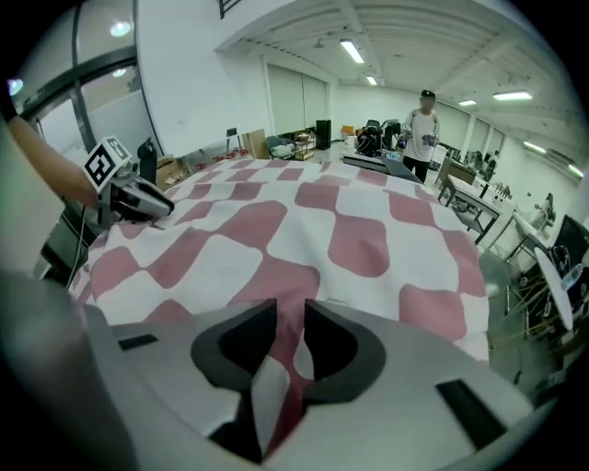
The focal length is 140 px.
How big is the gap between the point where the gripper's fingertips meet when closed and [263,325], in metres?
0.028

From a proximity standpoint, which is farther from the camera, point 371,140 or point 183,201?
point 371,140

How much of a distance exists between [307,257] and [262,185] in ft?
0.551

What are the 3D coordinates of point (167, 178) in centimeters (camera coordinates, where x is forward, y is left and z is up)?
(135.6, 160.1, 69.4)

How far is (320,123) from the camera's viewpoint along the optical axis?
392.1 cm

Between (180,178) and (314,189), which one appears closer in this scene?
(314,189)

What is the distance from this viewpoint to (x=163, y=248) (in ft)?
0.548

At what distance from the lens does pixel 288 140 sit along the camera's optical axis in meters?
3.274

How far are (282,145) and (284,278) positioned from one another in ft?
10.685

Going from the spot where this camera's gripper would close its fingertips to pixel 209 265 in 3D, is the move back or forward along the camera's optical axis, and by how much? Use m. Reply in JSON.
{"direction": "forward", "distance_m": 0.038}

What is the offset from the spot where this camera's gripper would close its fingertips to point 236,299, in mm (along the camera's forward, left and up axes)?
(15, 48, -13)

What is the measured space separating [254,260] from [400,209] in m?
0.195

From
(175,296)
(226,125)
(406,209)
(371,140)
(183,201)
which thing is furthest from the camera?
(226,125)

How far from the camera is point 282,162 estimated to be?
371 mm

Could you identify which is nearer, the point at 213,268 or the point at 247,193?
the point at 213,268

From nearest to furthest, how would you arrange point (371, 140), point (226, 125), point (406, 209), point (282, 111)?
point (406, 209) → point (371, 140) → point (226, 125) → point (282, 111)

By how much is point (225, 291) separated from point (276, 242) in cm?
7.6

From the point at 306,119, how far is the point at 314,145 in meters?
0.921

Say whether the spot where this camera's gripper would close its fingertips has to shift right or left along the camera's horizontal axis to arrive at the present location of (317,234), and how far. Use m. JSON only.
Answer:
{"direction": "right", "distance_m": 0.035}

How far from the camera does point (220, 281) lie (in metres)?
0.130

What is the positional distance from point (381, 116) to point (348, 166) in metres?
6.261

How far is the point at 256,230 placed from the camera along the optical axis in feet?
0.583

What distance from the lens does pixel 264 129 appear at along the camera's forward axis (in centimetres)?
264.4

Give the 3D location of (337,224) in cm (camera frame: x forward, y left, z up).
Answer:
(16.6, -5.5, 0.9)

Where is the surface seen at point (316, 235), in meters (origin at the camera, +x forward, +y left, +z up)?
(0.159, -0.027, -0.005)

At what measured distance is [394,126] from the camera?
9.435 ft

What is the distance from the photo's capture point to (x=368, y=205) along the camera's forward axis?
0.173m
